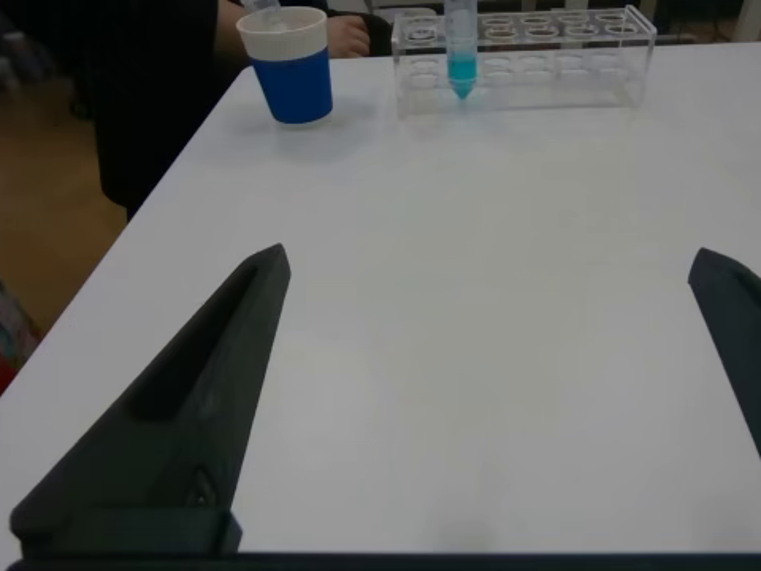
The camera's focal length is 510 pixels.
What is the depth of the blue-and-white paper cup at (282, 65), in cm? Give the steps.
Physical span ≈ 6.3 cm
Edges: (254, 68), (327, 62)
Span in pixels = √((327 - 254)² + (68 - 62)²) = 73 px
Depth = focal length · physical span / span in pixels = 510 · 6.3 / 73 = 44.0 cm
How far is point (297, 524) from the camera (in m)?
0.22
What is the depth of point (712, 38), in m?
2.64
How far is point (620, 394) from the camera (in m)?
0.26
